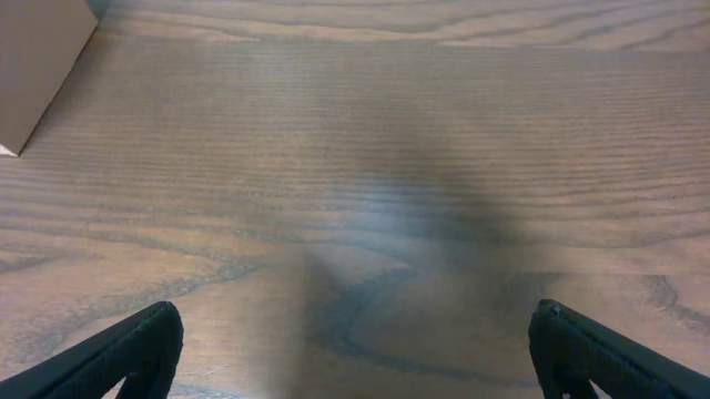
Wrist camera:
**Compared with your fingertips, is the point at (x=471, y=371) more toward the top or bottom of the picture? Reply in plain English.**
The point at (x=471, y=371) is closer to the bottom edge than the fingertips.

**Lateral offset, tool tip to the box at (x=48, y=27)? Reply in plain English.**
With respect to the gripper tips, the lateral displacement of the box at (x=48, y=27) is 210 mm left.

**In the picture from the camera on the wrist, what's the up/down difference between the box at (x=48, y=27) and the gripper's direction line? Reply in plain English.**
Looking through the wrist camera, the vertical separation between the gripper's forward line and the box at (x=48, y=27) is 76 mm up.

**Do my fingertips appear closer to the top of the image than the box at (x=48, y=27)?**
No.

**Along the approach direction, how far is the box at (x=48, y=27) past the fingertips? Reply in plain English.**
In the gripper's forward direction, the gap from the tips to the box at (x=48, y=27) measures 198 mm.

